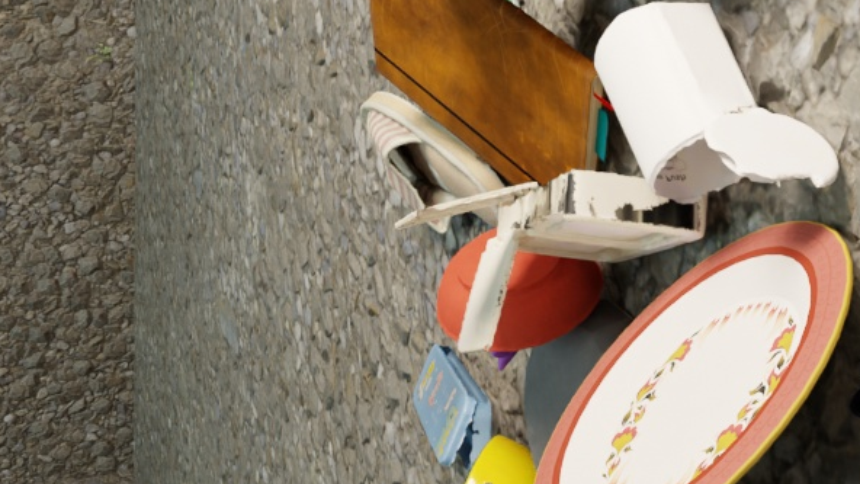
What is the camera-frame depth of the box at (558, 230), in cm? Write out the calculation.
Opposite edges: (452, 336), (707, 204)
Real size across the view ~ 17.9 cm
Size in pixels = sqrt((707 - 452)**2 + (336 - 204)**2) = 287 px
Focal length ~ 1330 px
Depth = focal length * real size / size in pixels = 1330 * 17.9 / 287 = 83.0 cm
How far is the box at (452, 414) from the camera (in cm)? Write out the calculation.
Opposite edges: (430, 349), (476, 459)
Real size across the view ~ 10.4 cm
Size in pixels = sqrt((476 - 430)**2 + (459 - 349)**2) = 119 px
Depth = focal length * real size / size in pixels = 1330 * 10.4 / 119 = 116.2 cm
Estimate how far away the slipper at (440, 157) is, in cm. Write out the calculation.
Opposite edges: (373, 93), (484, 192)
Real size across the view ~ 12.8 cm
Size in pixels = sqrt((484 - 373)**2 + (192 - 93)**2) = 149 px
Depth = focal length * real size / size in pixels = 1330 * 12.8 / 149 = 114.3 cm
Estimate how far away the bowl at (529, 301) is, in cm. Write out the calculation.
Opposite edges: (443, 269), (590, 314)
Real size across the view ~ 10.8 cm
Size in pixels = sqrt((590 - 443)**2 + (314 - 269)**2) = 154 px
Depth = focal length * real size / size in pixels = 1330 * 10.8 / 154 = 93.3 cm
